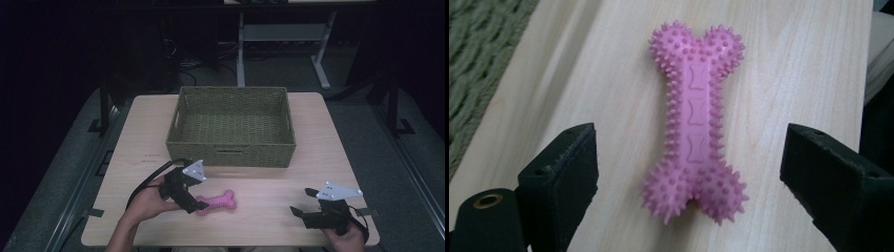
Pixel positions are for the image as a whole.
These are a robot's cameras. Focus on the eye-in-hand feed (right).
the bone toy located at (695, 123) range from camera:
0.146 meters
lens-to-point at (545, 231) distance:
0.068 meters
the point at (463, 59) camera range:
0.141 meters
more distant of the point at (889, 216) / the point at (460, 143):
the point at (460, 143)
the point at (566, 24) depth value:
0.188 meters
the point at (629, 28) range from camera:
0.189 meters
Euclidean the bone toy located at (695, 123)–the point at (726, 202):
0.044 meters
